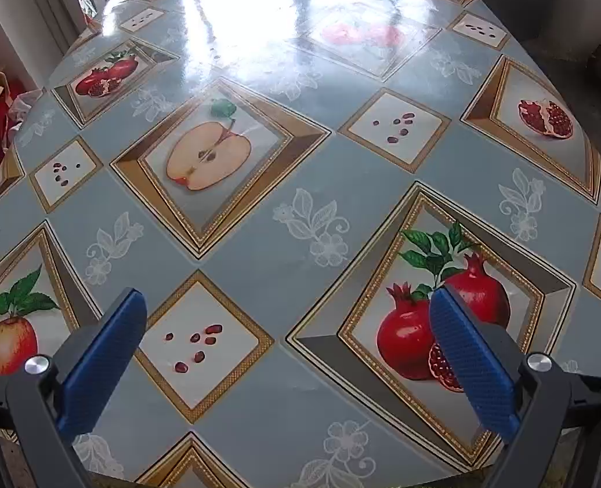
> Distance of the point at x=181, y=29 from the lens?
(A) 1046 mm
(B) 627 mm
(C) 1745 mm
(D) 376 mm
(D) 376 mm
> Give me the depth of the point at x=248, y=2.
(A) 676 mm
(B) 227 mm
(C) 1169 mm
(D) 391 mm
(D) 391 mm
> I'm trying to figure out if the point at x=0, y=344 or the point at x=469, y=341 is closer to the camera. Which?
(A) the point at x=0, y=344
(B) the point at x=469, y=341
(B) the point at x=469, y=341
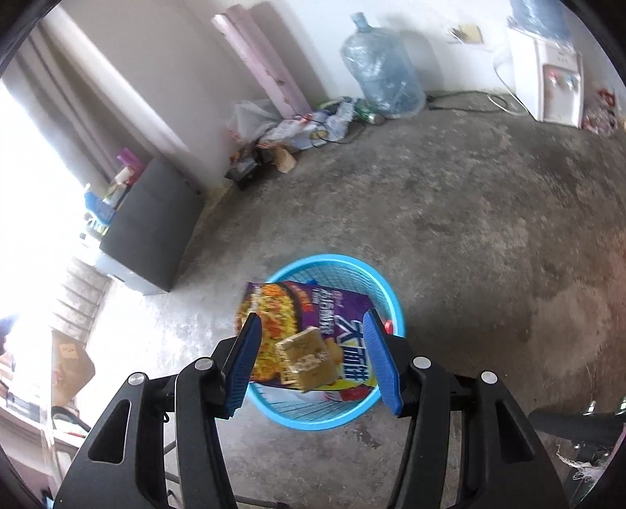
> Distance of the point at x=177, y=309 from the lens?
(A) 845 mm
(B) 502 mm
(A) 845 mm
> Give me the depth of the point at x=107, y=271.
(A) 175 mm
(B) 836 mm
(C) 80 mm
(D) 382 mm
(B) 836 mm
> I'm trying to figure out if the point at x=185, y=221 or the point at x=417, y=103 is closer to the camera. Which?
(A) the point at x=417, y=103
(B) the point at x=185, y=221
(A) the point at x=417, y=103
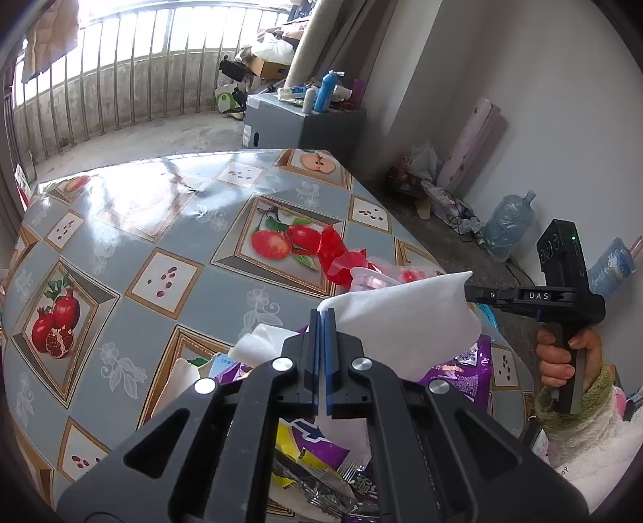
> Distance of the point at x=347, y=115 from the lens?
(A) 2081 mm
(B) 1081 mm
(B) 1081 mm
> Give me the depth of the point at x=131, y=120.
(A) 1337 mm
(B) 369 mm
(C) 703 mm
(A) 1337 mm
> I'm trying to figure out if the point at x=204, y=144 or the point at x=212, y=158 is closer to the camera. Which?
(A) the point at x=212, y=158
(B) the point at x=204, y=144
(A) the point at x=212, y=158
